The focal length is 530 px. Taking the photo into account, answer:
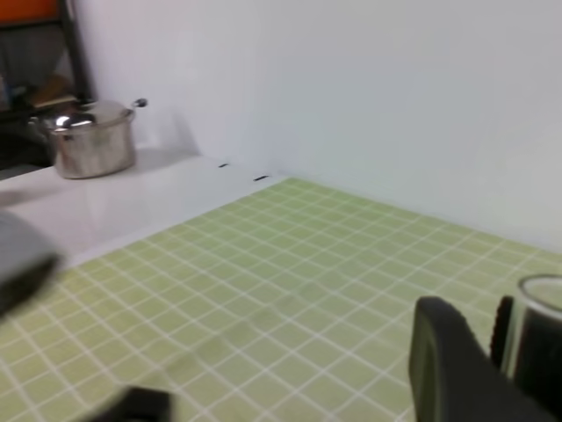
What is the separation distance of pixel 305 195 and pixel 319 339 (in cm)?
45.3

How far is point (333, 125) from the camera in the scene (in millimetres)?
988

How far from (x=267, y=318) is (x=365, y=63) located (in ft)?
1.545

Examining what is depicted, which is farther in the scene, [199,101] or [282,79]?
[199,101]

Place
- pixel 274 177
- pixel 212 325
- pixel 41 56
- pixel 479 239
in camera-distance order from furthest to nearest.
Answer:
pixel 41 56 > pixel 274 177 > pixel 479 239 > pixel 212 325

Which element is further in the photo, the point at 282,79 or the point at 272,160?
the point at 272,160

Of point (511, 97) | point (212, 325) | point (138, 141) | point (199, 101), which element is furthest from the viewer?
point (138, 141)

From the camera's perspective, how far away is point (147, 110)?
150.4cm

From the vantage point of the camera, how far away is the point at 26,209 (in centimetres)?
109.4

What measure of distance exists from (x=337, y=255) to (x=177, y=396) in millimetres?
337

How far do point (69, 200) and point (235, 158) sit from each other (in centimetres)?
38.1

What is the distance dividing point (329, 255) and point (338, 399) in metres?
0.299

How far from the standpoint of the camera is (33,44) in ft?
5.724

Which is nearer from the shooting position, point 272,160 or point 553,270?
point 553,270

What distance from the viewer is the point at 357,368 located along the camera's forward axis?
558mm

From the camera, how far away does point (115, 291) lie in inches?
29.60

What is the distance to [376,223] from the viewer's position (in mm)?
878

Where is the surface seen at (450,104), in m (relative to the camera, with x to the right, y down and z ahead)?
(0.264, -0.179, 0.791)

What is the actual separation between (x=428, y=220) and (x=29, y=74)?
1.476m

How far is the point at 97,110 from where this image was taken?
4.125ft

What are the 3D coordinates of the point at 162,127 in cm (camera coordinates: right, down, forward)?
(-30.2, -27.3, 147.5)

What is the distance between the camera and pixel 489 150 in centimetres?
77.1

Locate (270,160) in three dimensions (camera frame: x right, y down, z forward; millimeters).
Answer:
(-2, -143, 1165)
